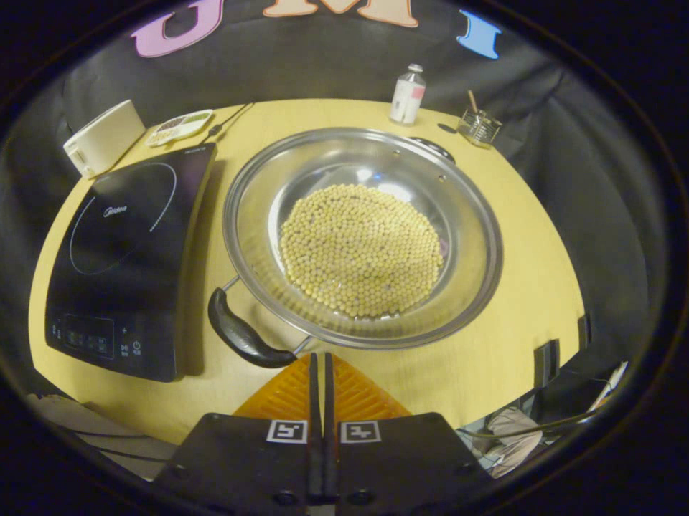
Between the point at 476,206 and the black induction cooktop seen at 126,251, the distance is 40.0 cm.
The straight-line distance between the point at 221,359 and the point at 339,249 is 18.4 cm.
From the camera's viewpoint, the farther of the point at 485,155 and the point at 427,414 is the point at 485,155.
